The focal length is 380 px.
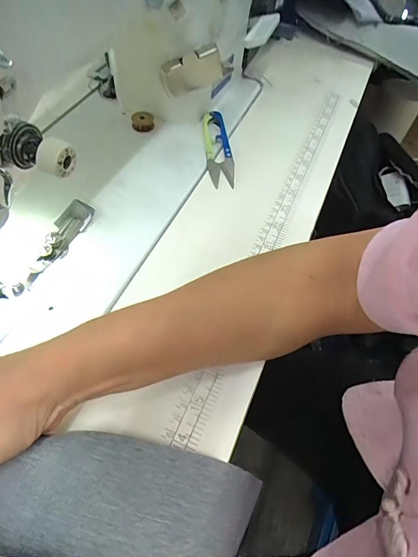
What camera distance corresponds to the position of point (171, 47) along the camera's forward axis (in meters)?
0.362

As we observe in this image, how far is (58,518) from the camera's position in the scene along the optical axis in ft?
0.630

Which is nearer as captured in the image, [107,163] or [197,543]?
[197,543]

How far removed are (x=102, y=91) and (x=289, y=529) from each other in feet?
3.041

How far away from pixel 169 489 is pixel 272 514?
781mm

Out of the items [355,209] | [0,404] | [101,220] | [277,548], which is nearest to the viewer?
[0,404]

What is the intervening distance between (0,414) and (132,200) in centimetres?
23.1

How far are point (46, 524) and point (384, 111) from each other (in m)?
0.841

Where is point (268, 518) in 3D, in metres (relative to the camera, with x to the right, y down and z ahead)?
(0.134, 0.538, 0.855)

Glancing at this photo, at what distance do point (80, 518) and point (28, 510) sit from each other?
26 millimetres

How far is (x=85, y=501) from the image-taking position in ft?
0.646

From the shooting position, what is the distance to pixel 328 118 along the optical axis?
1.508 ft

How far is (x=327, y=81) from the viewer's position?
51.4 centimetres

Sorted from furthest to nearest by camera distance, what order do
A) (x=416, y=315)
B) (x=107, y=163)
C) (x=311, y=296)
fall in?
(x=107, y=163) > (x=311, y=296) > (x=416, y=315)

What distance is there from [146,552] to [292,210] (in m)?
0.289

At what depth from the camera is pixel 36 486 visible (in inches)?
7.65

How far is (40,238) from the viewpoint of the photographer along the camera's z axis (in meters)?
0.322

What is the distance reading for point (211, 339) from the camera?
224 mm

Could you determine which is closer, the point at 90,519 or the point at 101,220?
the point at 90,519

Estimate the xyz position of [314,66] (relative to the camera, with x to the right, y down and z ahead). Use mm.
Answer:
(143, -288, 519)

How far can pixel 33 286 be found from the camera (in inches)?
11.79

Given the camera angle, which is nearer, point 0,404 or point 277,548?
point 0,404

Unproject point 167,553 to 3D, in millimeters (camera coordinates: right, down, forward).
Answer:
(-22, 143, 199)
